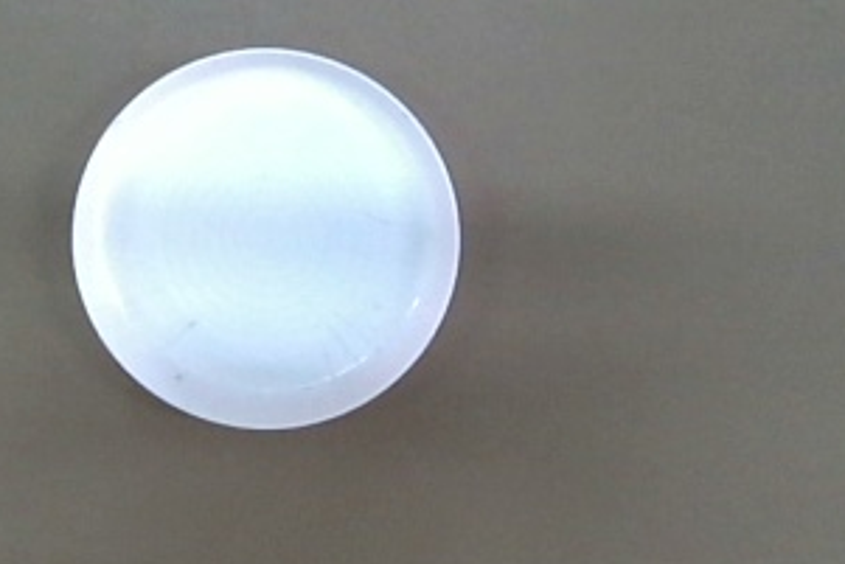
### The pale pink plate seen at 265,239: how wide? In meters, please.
0.186

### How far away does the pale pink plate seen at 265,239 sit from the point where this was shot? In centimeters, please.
53.5

